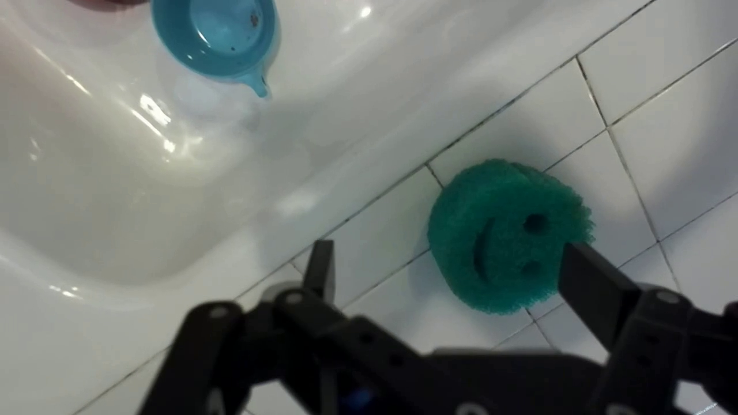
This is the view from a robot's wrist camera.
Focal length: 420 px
> What depth would a depth sensor at the camera report for the green sponge at x=509, y=238, in centimeters? Roughly is fine. Format: JSON
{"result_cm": 25}
> From the camera's point of view, how much farther is the point at x=78, y=211 than the point at x=29, y=238, in centimeters? Roughly is fine. Format: JSON
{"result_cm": 5}
> How far off is the point at x=594, y=128 from whoever took this picture, in centimeters? Roughly is fine. Format: JSON
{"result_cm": 28}
> Please tell me the depth of the point at x=614, y=202 as seen from the camera. I need it in centimeters. Roughly is fine. Format: JSON
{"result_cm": 31}
> Measure the straight-line distance from the point at x=594, y=128 to the green sponge at x=509, y=238. I need it in centimeters. Roughly is fine. Format: JSON
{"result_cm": 10}
